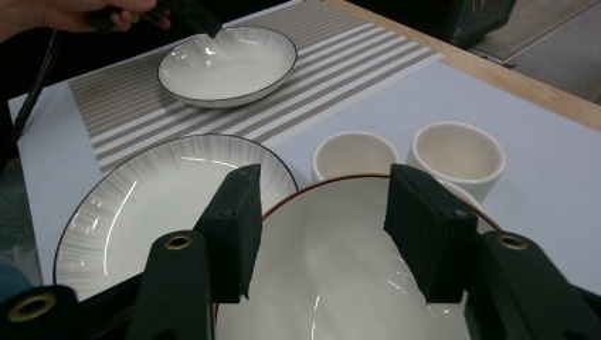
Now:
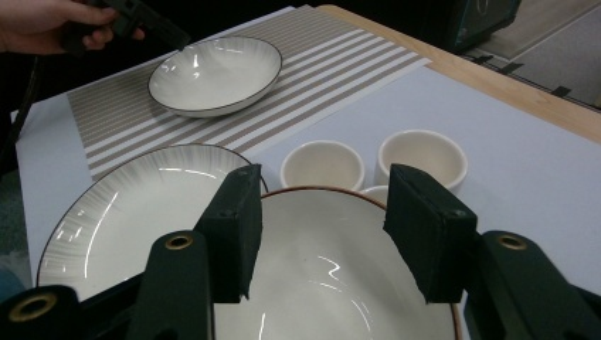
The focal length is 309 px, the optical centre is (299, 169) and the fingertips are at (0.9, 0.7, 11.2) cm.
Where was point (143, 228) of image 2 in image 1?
[161, 221]
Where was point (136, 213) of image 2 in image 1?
[153, 205]
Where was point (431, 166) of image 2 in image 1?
[464, 160]
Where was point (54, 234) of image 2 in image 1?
[68, 227]
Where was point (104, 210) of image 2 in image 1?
[120, 202]
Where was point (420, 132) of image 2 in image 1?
[455, 124]
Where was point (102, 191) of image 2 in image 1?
[117, 183]
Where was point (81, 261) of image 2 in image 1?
[99, 255]
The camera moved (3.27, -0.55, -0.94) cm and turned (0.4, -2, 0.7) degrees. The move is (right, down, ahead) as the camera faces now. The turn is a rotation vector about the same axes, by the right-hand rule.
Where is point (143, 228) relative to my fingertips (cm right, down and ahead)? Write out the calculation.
In image 1: (161, 221)
Lens distortion: small
Without the rotation = (161, 221) rotated by (-0.4, 2, -0.7) degrees = (174, 224)
Parallax in x = 174 - 143 = 31 px
Pixels from centre = 174 - 299 = -125 px
Depth = (focal length · move right - pixels from centre · move ahead) / parallax = (309 · 3.27 - (-125) · (-0.94)) / 31 = (1010.43 - 117.5) / 31 = 892.93 / 31 = 28.8 cm
Right of the camera = (x - centre x) · depth / focal length = (143 - 299) · 28.8 / 309 = -14.5 cm
Down from the camera = (y - centre y) · depth / focal length = (228 - 169) · 28.8 / 309 = 5.5 cm
From the fingertips = (right, down, depth) - fingertips = (-14.5, 5.5, 28.8) - (0.9, 0.7, 11.2) = (-15.4, 4.8, 17.6) cm
Between the fingers? no
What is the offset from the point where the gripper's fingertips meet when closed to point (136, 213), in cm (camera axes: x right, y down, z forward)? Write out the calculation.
In image 1: (153, 205)
Lens distortion: small
Without the rotation = (153, 205) rotated by (-0.4, 2, -0.7) degrees = (166, 208)
Parallax in x = 166 - 136 = 30 px
Pixels from centre = 166 - 299 = -133 px
Depth = (focal length · move right - pixels from centre · move ahead) / parallax = (309 · 3.27 - (-133) · (-0.94)) / 30 = (1010.43 - 125.02) / 30 = 885.41 / 30 = 29.5 cm
Right of the camera = (x - centre x) · depth / focal length = (136 - 299) · 29.5 / 309 = -15.6 cm
Down from the camera = (y - centre y) · depth / focal length = (213 - 169) · 29.5 / 309 = 4.2 cm
From the fingertips = (right, down, depth) - fingertips = (-15.6, 4.2, 29.5) - (0.9, 0.7, 11.2) = (-16.5, 3.5, 18.3) cm
Between the fingers? no
